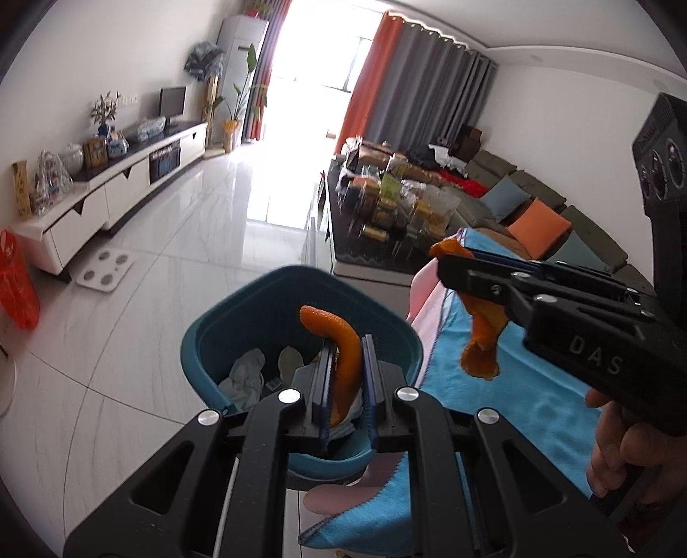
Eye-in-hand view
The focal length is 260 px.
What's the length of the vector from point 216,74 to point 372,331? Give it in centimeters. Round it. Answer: About 330 cm.
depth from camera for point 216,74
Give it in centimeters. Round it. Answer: About 205 cm.
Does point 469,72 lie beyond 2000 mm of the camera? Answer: Yes.
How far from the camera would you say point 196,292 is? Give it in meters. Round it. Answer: About 1.09 m.
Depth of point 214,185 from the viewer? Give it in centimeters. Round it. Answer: About 200 cm.
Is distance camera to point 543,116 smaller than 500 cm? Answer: Yes.
